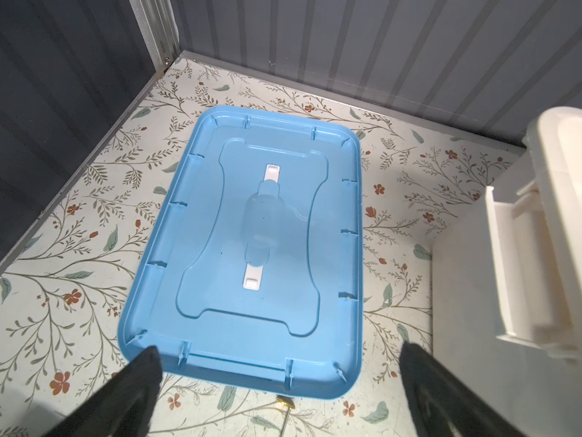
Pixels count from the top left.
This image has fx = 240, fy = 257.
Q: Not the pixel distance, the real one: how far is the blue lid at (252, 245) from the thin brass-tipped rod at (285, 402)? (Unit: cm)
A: It's about 15.2 cm.
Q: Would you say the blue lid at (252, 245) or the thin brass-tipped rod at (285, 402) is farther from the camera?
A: The blue lid is deeper.
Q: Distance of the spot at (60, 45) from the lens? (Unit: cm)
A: Somewhere near 30.4 cm.
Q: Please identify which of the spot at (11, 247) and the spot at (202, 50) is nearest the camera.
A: The nearer one is the spot at (11, 247).
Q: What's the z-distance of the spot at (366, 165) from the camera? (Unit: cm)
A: Estimated at 37.5 cm.
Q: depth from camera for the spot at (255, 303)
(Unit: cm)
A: Looks like 26.9 cm.
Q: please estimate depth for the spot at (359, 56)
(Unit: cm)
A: Its depth is about 40.7 cm.
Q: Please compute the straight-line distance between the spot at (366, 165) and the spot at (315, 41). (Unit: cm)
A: Estimated: 21.4 cm.
